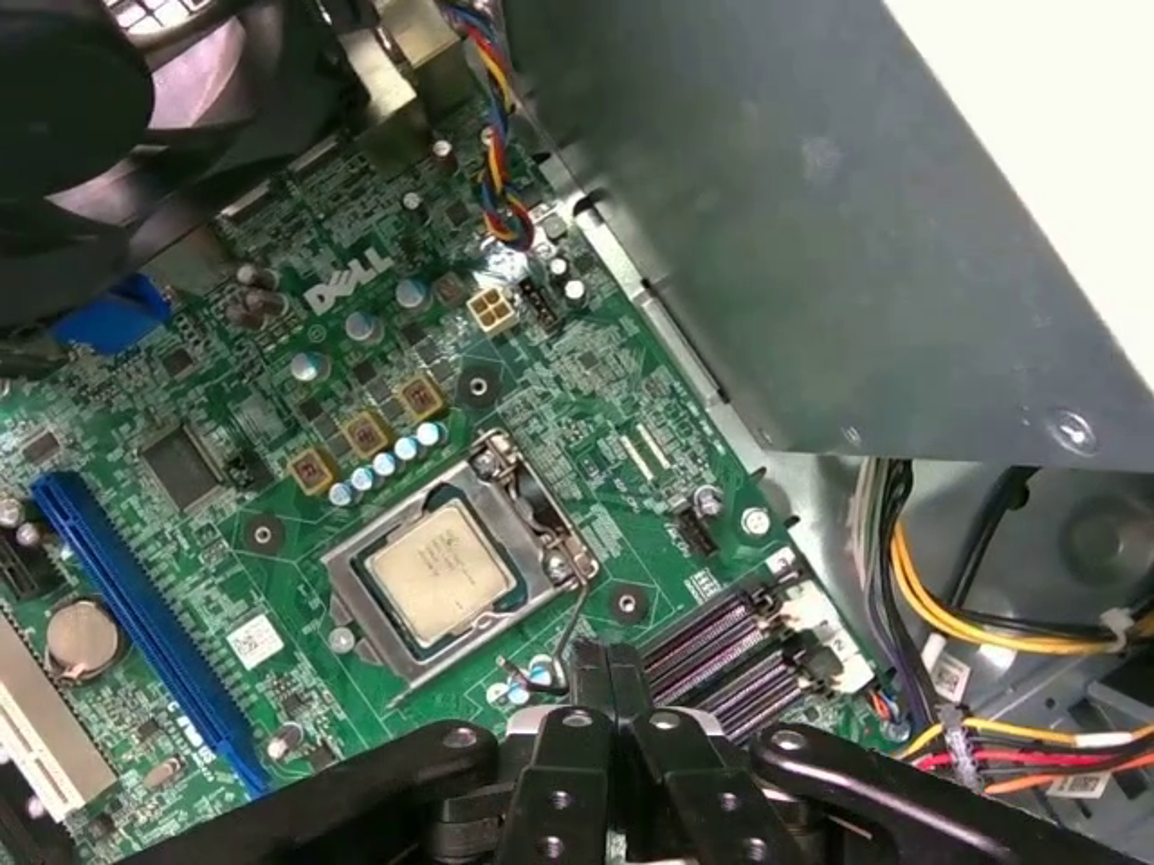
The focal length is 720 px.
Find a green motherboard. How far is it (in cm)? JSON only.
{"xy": [213, 437], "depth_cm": 20.5}
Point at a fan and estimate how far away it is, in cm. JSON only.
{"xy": [146, 109], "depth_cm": 11.8}
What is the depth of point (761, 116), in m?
0.095
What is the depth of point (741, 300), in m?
0.150
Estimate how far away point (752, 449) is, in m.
0.216
